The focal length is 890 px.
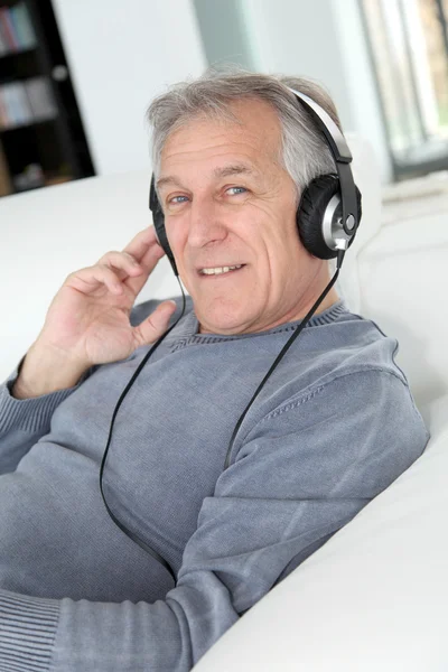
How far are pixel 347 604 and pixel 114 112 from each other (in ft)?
14.0

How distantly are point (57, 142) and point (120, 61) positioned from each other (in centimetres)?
126

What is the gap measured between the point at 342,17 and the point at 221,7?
0.96 m

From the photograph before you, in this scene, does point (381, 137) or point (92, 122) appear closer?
point (92, 122)

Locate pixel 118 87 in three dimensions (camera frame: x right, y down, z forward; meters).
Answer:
(-0.56, -1.30, 4.68)

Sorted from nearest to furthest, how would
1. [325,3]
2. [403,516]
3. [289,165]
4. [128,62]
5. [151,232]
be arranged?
1. [403,516]
2. [289,165]
3. [151,232]
4. [128,62]
5. [325,3]

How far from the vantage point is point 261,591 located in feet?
3.14

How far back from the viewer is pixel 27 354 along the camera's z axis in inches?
60.7

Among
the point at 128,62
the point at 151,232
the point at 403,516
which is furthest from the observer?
the point at 128,62

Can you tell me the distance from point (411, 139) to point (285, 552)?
653 centimetres

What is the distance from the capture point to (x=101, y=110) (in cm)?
473

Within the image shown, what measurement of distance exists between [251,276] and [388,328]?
0.33 meters

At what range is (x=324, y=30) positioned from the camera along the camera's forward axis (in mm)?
6391

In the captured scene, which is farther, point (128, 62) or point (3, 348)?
point (128, 62)

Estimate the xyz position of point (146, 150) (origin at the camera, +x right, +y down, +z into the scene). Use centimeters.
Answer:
(-41, -98, 471)

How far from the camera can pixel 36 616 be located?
933 mm

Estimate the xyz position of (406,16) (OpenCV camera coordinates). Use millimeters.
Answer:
(1387, -2436, 6777)

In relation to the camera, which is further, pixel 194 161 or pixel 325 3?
pixel 325 3

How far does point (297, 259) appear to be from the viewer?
134 centimetres

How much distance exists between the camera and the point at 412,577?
30.9 inches

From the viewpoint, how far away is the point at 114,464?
1266 mm

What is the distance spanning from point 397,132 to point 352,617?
6.75m

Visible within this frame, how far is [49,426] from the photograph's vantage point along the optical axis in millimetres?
1546
